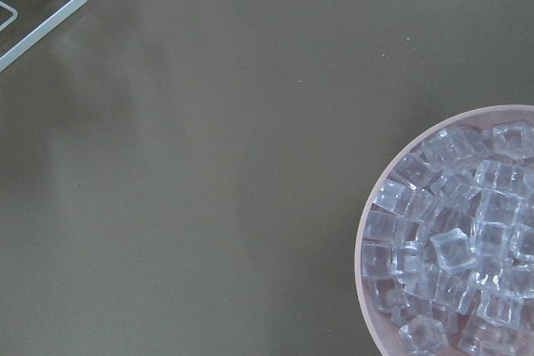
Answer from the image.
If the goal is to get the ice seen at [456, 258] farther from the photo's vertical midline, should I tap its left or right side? left
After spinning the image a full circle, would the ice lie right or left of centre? right
